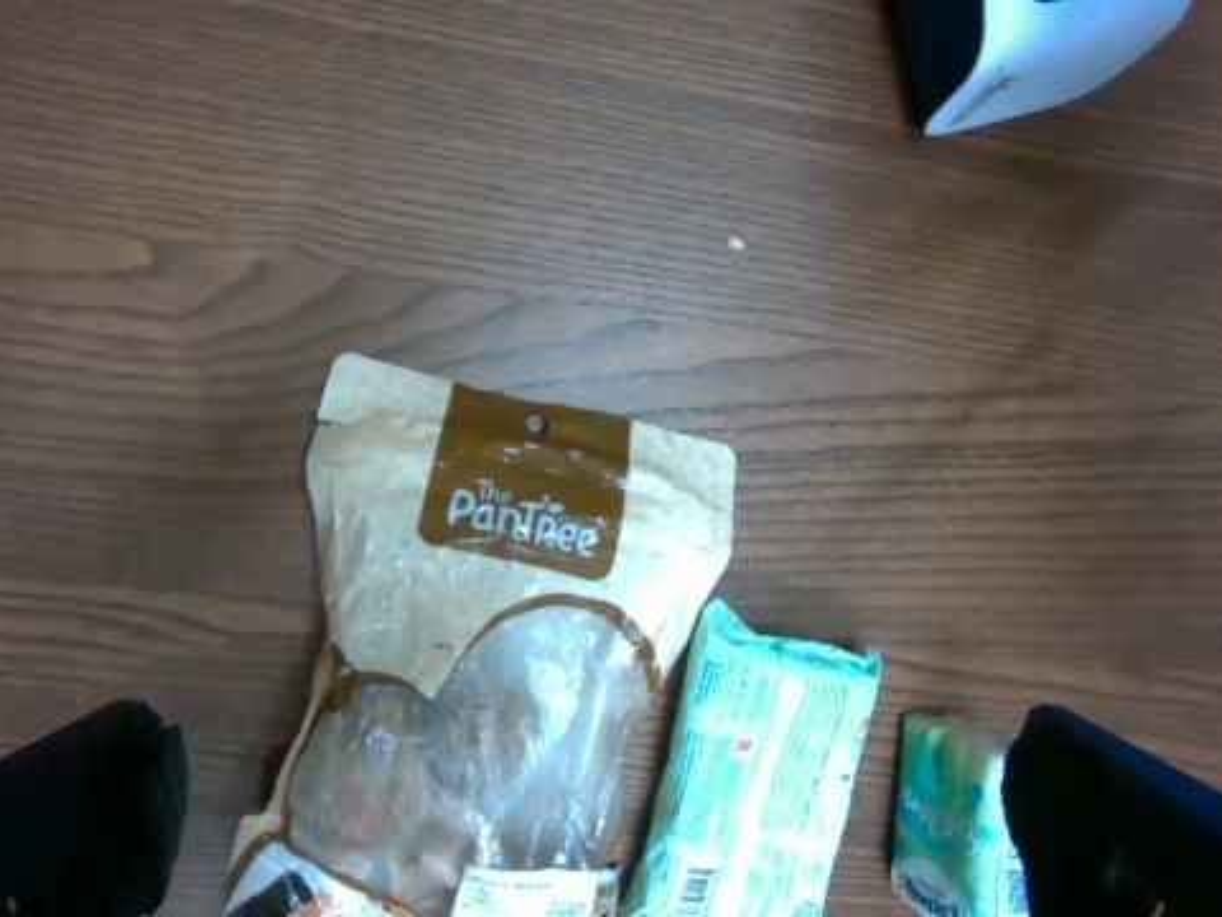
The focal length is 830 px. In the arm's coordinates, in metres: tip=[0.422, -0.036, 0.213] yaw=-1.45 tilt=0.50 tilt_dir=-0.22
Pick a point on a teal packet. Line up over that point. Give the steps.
Teal packet: pixel (777, 704)
Going straight down, the gripper lands at: (462, 565)
Gap right in the image ≈ 0.117 m
Gap up in the image ≈ -0.052 m
Image right, in the arm's axes = (cos(yaw), sin(yaw)) = (cos(-1.45), sin(-1.45)) = (0.121, -0.993)
Image up, in the arm's axes = (-sin(yaw), cos(yaw)) = (0.993, 0.121)
Move = gap right · image right + gap up · image up = 0.117 · (0.121, -0.993) + (-0.052) · (0.993, 0.121) = (-0.037, -0.122) m
Goal = tip + move = (0.422, -0.036) + (-0.037, -0.122) = (0.385, -0.158) m
Distance to move = √((-0.037)² + (-0.122)²) = 0.127 m
Lined up already (within 0.02 m)? 0.127 ≥ 0.02, so no
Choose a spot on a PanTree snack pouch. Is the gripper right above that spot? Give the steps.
PanTree snack pouch: pixel (528, 520)
Going straight down, the gripper lands at: (462, 565)
Gap right in the image ≈ 0.023 m
Gap up in the image ≈ 0.014 m
Image right, in the arm's axes = (cos(yaw), sin(yaw)) = (cos(-1.45), sin(-1.45)) = (0.121, -0.993)
Image up, in the arm's axes = (-sin(yaw), cos(yaw)) = (0.993, 0.121)
Move = gap right · image right + gap up · image up = 0.023 · (0.121, -0.993) + 0.014 · (0.993, 0.121) = (0.017, -0.021) m
Goal = tip + move = (0.422, -0.036) + (0.017, -0.021) = (0.439, -0.057) m
Distance to move = √(0.017² + (-0.021)²) = 0.027 m
Lined up (within 0.02 m)? 0.027 ≥ 0.02, so no
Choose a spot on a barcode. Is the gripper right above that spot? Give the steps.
Barcode: pixel (698, 877)
Going straight down, the gripper lands at: (462, 565)
Gap right in the image ≈ 0.089 m
Gap up in the image ≈ -0.117 m
Image right, in the arm's axes = (cos(yaw), sin(yaw)) = (cos(-1.45), sin(-1.45)) = (0.121, -0.993)
Image up, in the arm's axes = (-sin(yaw), cos(yaw)) = (0.993, 0.121)
Move = gap right · image right + gap up · image up = 0.089 · (0.121, -0.993) + (-0.117) · (0.993, 0.121) = (-0.105, -0.103) m
Goal = tip + move = (0.422, -0.036) + (-0.105, -0.103) = (0.317, -0.139) m
Distance to move = √((-0.105)² + (-0.103)²) = 0.147 m
Lined up (within 0.02 m)? 0.147 ≥ 0.02, so no
